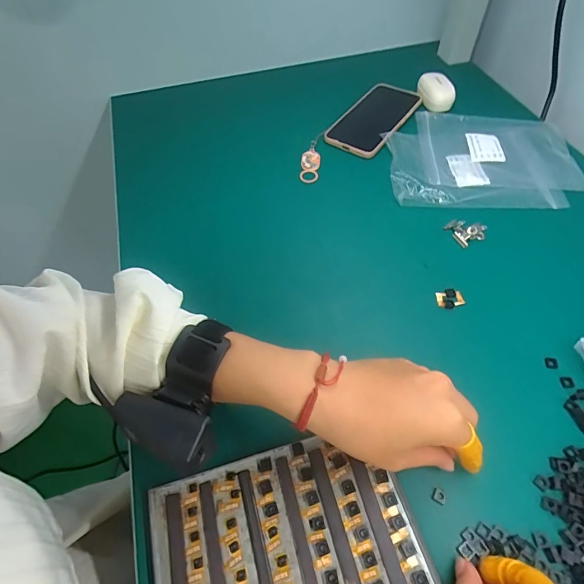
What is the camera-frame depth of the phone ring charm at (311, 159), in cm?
50.2
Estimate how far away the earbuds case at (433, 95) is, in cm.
55.9
